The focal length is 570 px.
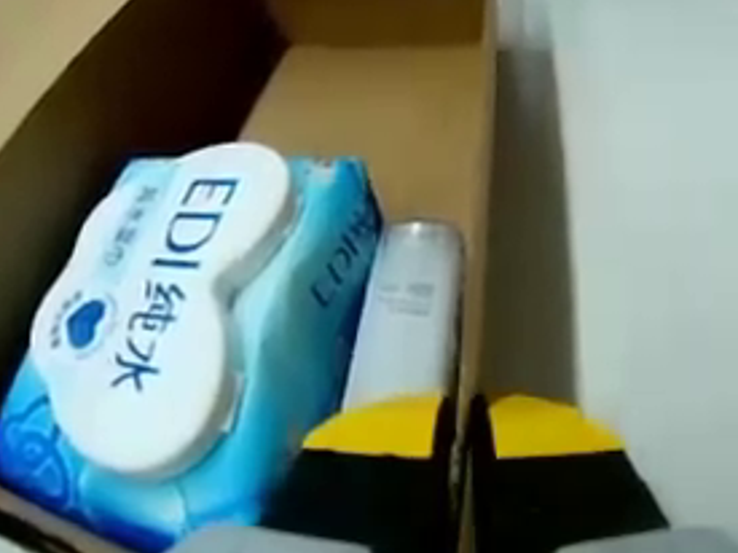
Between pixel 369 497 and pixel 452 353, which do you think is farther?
pixel 452 353

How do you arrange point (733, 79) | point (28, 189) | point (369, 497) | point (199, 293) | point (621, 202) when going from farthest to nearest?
point (733, 79)
point (621, 202)
point (28, 189)
point (199, 293)
point (369, 497)

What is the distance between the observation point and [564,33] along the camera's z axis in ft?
0.966

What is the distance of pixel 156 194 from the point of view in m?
0.175

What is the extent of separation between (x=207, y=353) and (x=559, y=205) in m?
0.157

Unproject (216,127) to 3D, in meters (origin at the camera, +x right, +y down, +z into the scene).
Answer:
(-0.081, -0.074, 0.279)

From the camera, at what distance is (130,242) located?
0.534ft

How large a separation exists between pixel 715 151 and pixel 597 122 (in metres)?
0.061

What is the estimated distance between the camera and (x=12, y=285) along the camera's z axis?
16.7 cm

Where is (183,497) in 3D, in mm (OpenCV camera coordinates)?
(-45, 55, 124)

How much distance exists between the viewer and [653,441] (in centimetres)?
16.5

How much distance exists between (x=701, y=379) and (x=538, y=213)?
97 millimetres

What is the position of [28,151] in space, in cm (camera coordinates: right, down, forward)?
(-12.0, -3.5, 16.8)

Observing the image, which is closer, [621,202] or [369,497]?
[369,497]

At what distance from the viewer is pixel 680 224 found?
0.209 meters

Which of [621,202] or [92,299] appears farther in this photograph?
[621,202]

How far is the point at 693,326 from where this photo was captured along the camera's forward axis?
0.184 metres

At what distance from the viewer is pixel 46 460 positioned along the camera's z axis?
134mm

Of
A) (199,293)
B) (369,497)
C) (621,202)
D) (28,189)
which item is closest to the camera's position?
(369,497)

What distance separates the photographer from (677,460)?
6.29 inches

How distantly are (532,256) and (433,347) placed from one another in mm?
75

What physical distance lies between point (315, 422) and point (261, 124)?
0.579 ft

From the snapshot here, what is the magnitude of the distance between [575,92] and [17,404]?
280 millimetres
